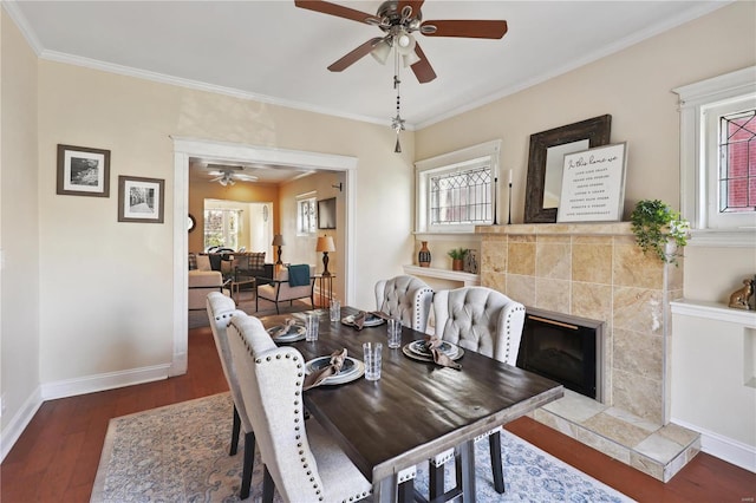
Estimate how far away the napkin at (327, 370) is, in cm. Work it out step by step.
Endpoints: (302, 390), (347, 353)
True span ~ 23.6 cm
Span in pixels = sqrt((347 - 302)**2 + (390 - 353)**2) = 58 px
Focal length ~ 360 px
Distance = focal length * true span / span in pixels = 360 * 23.6 / 58 = 146.5 cm
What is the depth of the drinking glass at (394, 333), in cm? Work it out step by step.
Endpoints: (394, 318), (394, 349)
True span ~ 16.6 cm
Span in pixels = 349 - 318 = 31 px
Distance = focal length * true span / span in pixels = 360 * 16.6 / 31 = 192.8 cm
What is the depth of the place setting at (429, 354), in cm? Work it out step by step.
Endpoints: (402, 350), (462, 366)
True span ~ 30.7 cm
Span in pixels = sqrt((462 - 402)**2 + (366 - 350)**2) = 62 px
Distance = focal length * true span / span in pixels = 360 * 30.7 / 62 = 178.3 cm
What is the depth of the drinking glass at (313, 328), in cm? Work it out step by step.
Endpoints: (313, 312), (310, 342)
True span ~ 17.0 cm
Span in pixels = sqrt((313 - 310)**2 + (342 - 312)**2) = 30 px
Distance = focal length * true span / span in pixels = 360 * 17.0 / 30 = 204.0 cm
